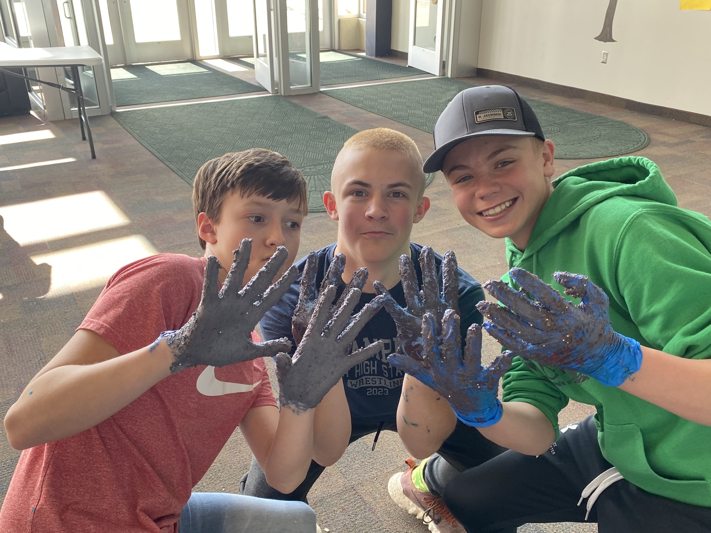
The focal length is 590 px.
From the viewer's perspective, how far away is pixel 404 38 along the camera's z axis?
8.86 metres

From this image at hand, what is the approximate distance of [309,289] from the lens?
42.7 inches

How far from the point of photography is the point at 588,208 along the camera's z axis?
105cm

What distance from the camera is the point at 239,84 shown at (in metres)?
7.22

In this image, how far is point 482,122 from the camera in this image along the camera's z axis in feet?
3.68

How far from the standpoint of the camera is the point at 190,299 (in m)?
1.00

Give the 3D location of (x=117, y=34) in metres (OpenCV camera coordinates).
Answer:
(-3.26, -3.18, 8.21)

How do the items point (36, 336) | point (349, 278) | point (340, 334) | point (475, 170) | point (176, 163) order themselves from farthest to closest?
point (176, 163) > point (36, 336) > point (349, 278) > point (475, 170) > point (340, 334)

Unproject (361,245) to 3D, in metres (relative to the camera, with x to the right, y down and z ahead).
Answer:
(0.01, -0.05, 1.31)

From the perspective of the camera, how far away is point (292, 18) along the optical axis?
6.54 metres

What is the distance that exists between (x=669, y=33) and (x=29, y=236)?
550 cm

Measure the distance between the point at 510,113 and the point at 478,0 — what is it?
7.00 meters

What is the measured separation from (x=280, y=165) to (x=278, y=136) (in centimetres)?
408

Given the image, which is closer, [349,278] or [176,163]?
[349,278]

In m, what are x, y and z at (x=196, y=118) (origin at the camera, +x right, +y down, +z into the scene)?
(-1.53, -1.43, 5.76)

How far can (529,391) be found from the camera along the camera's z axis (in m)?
1.23

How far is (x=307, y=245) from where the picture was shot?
10.5 feet

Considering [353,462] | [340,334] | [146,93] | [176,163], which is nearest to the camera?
[340,334]

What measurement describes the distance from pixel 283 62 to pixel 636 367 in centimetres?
634

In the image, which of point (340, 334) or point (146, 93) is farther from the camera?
point (146, 93)

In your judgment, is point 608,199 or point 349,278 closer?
point 608,199

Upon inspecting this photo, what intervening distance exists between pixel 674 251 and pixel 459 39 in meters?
7.08

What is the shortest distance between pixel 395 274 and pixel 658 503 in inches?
27.0
